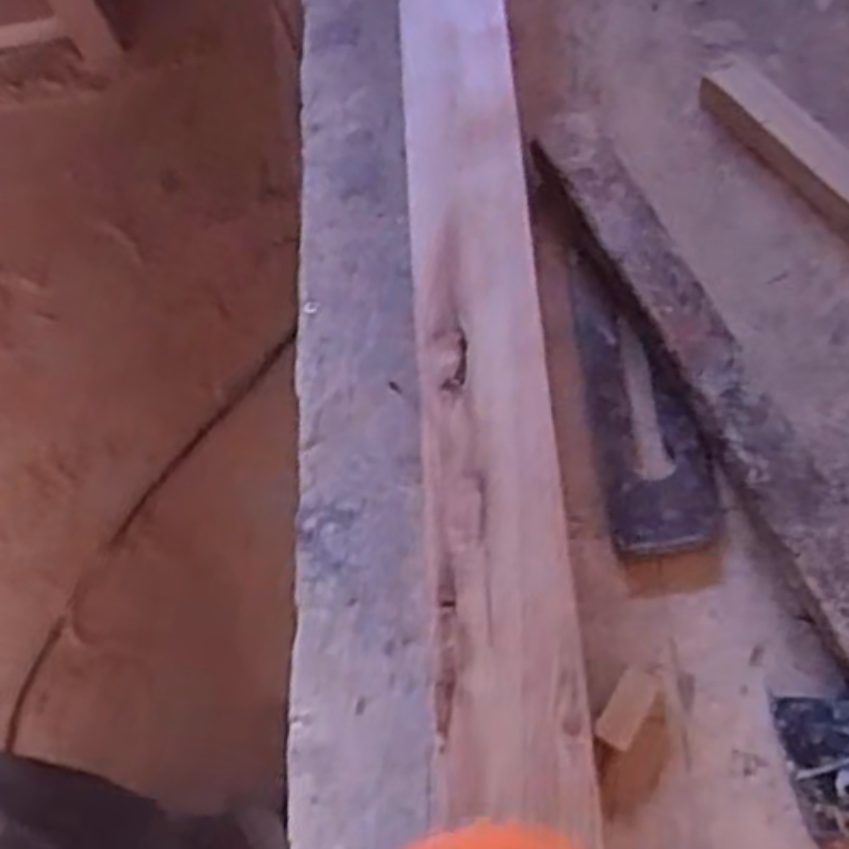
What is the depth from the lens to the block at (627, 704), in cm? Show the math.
Edge pixels: (649, 671), (607, 747)
Real size across the line of sight ≈ 3.2 cm
Size in the image = √((649 - 607)² + (747 - 671)²) = 87 px
Focal length ≈ 1080 px
Depth = focal length · real size / size in the image = 1080 · 3.2 / 87 = 39.7 cm
